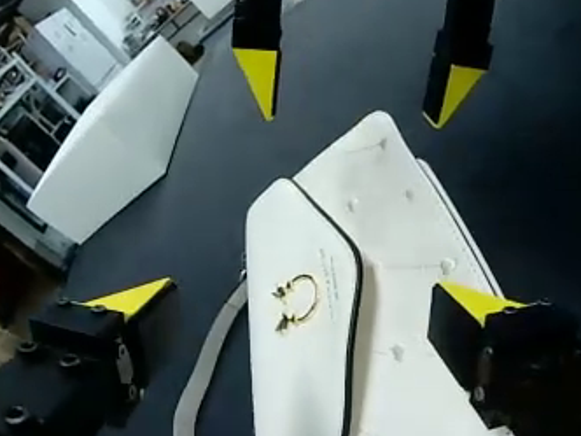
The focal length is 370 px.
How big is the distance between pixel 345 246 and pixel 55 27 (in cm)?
587.9

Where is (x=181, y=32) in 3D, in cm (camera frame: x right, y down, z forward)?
(-167.2, -271.4, 486.5)

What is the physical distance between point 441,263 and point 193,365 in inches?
9.29

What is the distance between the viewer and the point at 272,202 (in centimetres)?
26.7

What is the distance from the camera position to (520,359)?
6.7 centimetres

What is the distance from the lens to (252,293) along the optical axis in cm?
23.2

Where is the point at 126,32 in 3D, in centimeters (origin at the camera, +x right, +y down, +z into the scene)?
(-267.0, -286.2, 497.1)

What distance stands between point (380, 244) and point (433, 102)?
82 millimetres

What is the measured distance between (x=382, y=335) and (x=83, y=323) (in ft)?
0.401

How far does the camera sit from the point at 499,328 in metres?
0.074

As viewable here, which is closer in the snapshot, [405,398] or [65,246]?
[405,398]

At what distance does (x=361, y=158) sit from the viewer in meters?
0.228

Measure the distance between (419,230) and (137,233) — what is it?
0.466 metres

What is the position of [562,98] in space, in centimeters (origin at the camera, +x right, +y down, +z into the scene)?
(19.7, -7.8, 20.4)

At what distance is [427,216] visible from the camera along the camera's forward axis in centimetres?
17.4

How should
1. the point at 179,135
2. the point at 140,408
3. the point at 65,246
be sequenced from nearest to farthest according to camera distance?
the point at 140,408, the point at 179,135, the point at 65,246

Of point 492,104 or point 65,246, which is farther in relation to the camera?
point 65,246

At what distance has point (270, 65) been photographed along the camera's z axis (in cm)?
16.4

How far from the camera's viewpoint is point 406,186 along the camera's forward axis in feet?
0.631

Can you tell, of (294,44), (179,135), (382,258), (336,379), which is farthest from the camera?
(179,135)

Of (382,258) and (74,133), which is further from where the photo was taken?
(74,133)

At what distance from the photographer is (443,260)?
0.512 ft

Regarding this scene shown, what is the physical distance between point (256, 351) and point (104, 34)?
20.097 ft
